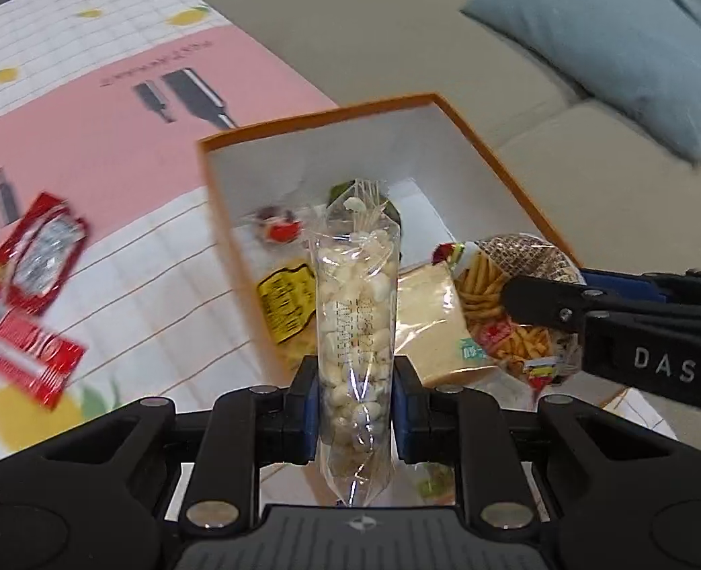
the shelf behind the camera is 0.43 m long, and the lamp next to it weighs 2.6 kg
What's the as-the-crow-flies distance from the orange box at column 218, row 197 to the table at column 103, row 137 (cm)? Return JSON.
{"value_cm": 27.8}
Between the orange box at column 218, row 197 and the table at column 103, row 137, what's closest to the camera? Return JSON.
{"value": "orange box"}
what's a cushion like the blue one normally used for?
resting or leaning on
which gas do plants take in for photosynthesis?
carbon dioxide
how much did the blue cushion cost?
can't tell from the photo
Is the spot at pixel column 664, row 263 in excess of 27 centimeters from the lens? Return JSON.
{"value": true}
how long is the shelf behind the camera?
0.43 m
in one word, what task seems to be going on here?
packing
